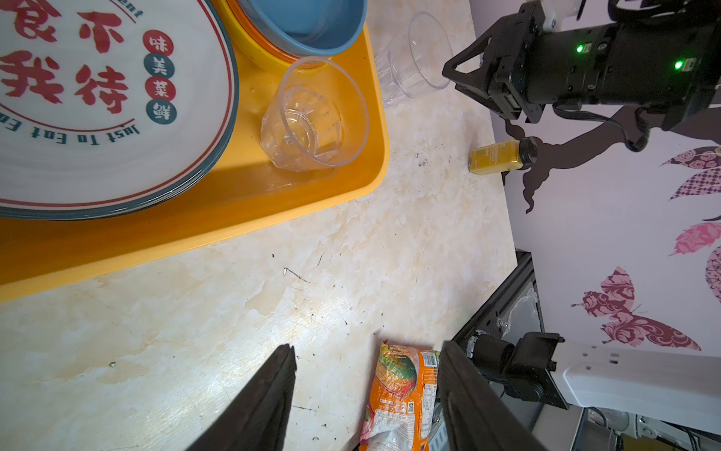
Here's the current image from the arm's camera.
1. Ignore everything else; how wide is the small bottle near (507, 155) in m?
0.05m.
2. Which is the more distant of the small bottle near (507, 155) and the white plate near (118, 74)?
The small bottle.
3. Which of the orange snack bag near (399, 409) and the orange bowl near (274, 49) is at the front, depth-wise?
The orange bowl.
